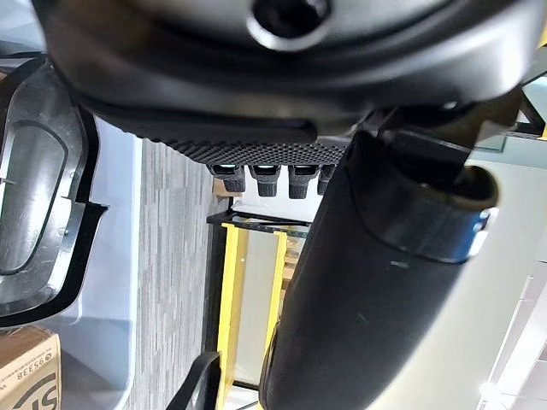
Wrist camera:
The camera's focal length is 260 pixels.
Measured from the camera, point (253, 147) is 81 mm away.
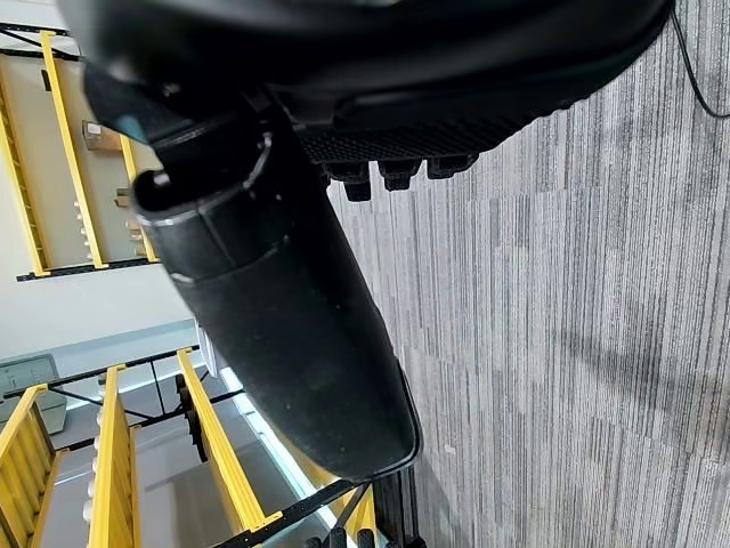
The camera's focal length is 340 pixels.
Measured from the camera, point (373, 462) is 101 mm away.
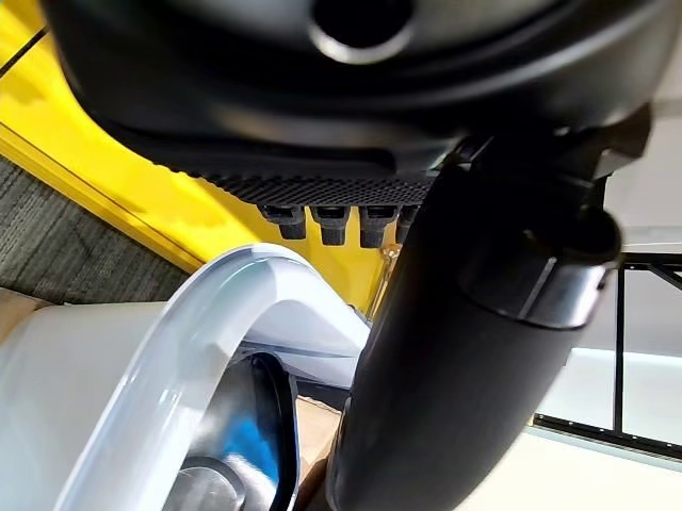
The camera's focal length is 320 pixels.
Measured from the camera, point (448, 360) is 61 mm away.
